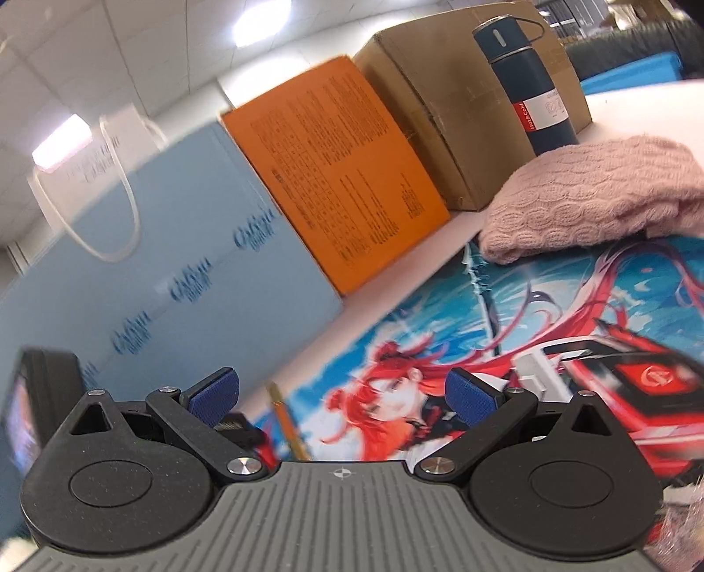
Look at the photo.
Query: Depth of the surface at 561,76 from the viewer?
[A] 25.9 cm
[B] 38.8 cm
Result: [B] 38.8 cm
Query: What's the depth to the surface at 525,63?
[A] 25.8 cm
[B] 9.3 cm
[C] 43.1 cm
[D] 15.4 cm
Result: [A] 25.8 cm
Query: How much distance separates the camera from the surface at 243,37?
[A] 442.4 cm
[B] 266.2 cm
Result: [B] 266.2 cm
Query: Does the surface at 550,361 appear deeper in the image than the surface at 216,55?
[A] No
[B] Yes
Result: [A] No
Query: how far is it the surface at 216,55 to the surface at 550,361
[A] 809.3 cm
[B] 1660.4 cm
[C] 192.3 cm
[D] 394.5 cm
Result: [D] 394.5 cm
Query: How far do you reckon the surface at 561,76 is from the surface at 243,37?
[A] 361.1 cm
[B] 212.2 cm
[C] 614.4 cm
Result: [A] 361.1 cm
